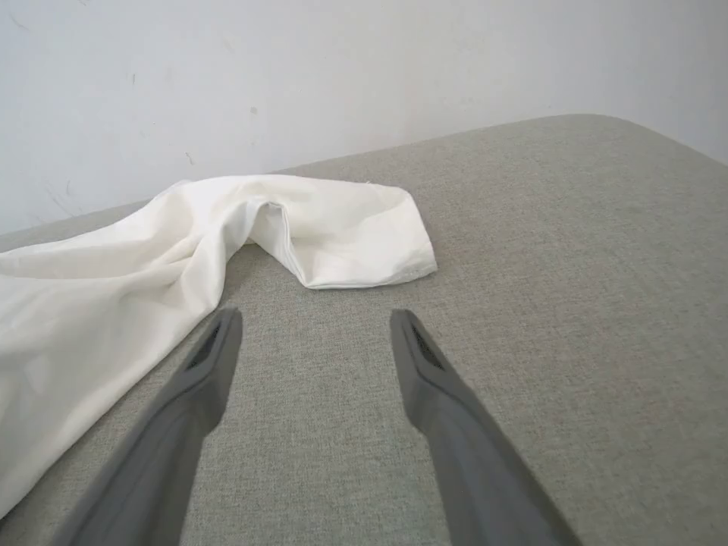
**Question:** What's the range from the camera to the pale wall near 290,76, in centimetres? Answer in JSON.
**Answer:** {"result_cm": 50.6}

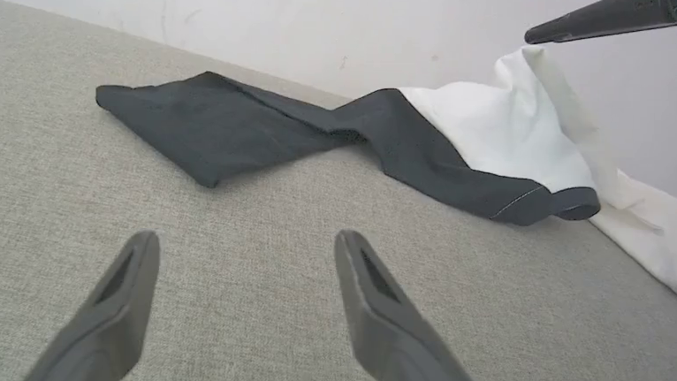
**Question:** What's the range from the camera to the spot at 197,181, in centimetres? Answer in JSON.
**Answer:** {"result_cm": 25.6}

